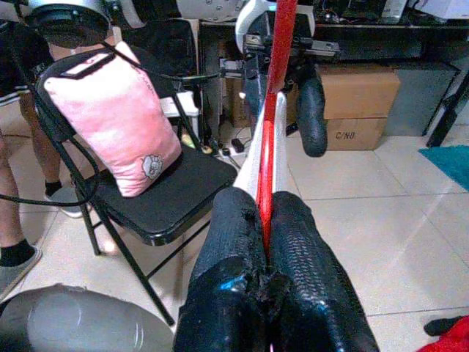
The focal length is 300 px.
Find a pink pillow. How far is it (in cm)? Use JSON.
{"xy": [111, 106], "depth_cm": 75.0}
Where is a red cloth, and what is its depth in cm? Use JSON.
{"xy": [453, 337], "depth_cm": 83.3}
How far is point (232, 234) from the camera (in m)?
0.069
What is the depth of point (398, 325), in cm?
91.0
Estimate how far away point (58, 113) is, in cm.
73.3
